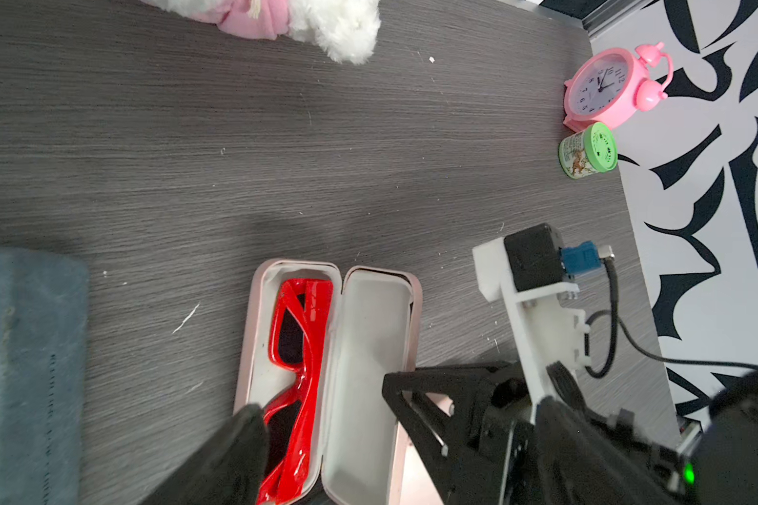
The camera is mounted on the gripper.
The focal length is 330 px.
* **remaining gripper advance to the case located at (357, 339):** 12.6 cm
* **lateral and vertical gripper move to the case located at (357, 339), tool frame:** left by 2.9 cm / down by 8.7 cm
